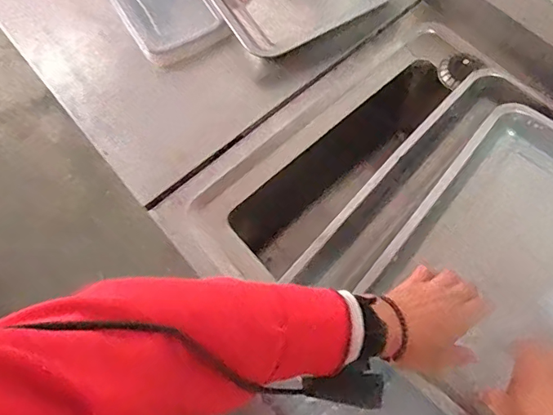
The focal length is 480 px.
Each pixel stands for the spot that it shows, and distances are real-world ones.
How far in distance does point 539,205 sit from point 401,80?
0.918ft

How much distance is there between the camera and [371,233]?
0.632 m

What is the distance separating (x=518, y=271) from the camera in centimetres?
60.6

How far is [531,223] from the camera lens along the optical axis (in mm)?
626

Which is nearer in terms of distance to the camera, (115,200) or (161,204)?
(161,204)

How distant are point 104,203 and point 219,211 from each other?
99.2cm

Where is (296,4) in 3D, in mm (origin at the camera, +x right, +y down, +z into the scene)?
(36, -363, 817)

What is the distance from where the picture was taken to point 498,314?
1.918ft

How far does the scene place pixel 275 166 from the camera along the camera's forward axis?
686 mm

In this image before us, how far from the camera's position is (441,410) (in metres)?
0.531

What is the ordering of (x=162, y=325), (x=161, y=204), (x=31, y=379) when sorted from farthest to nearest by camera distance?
(x=161, y=204), (x=162, y=325), (x=31, y=379)

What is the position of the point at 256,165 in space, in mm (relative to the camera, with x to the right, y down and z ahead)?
(-27, -63, 685)

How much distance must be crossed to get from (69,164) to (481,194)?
1.252 meters

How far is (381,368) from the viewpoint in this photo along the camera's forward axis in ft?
1.835

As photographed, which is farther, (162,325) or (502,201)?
(502,201)

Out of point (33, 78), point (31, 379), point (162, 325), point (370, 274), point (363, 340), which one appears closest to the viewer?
point (31, 379)

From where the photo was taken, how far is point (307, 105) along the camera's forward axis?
0.714 metres

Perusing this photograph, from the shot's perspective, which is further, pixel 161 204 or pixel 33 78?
pixel 33 78

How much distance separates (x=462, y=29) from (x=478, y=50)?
0.042m

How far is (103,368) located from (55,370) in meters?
0.029

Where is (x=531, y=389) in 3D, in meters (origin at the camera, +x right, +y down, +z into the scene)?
(0.242, 0.169, 0.466)

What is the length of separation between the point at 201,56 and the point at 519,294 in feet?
1.827

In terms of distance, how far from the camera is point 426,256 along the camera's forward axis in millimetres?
612
